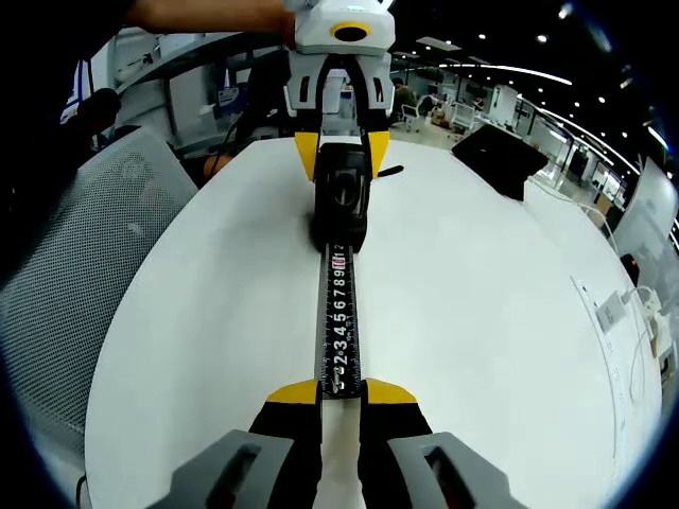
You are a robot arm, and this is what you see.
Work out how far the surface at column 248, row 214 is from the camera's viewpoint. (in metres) 0.249 metres or so.
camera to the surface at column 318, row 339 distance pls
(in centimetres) Its depth is about 15.2 centimetres.
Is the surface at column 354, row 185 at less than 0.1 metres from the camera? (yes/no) No.
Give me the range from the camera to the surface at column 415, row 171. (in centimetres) The depth is 36.0 centimetres.
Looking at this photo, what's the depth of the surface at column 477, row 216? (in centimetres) About 27.6 centimetres from the camera.
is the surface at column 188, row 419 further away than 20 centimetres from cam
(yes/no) No.
